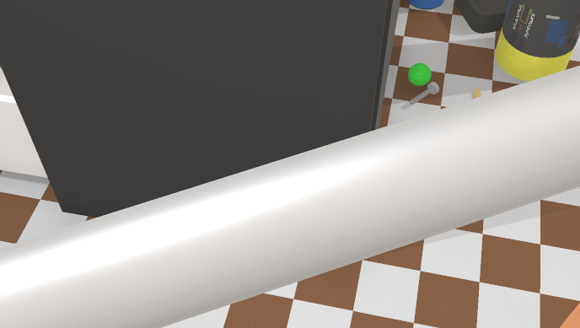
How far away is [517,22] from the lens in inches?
32.76

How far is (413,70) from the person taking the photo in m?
0.853

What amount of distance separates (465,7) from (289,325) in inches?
19.80

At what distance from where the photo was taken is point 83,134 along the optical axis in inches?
25.22

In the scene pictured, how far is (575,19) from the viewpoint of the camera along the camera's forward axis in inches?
31.63

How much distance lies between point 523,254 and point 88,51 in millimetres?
459

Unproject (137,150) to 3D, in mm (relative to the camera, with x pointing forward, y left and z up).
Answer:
(642, 136, 12)

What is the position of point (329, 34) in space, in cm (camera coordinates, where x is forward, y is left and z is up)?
(49.7, -2.7, 8.9)

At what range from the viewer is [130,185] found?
0.688 metres

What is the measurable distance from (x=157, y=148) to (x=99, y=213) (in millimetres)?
146

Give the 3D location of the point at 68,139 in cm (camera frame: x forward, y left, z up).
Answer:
(65.1, 20.1, 2.2)

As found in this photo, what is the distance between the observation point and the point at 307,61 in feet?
1.706

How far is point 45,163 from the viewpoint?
0.687 meters

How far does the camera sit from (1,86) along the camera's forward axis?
2.758 ft

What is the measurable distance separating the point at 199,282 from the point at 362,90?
31.7cm

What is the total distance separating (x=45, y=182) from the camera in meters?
0.775
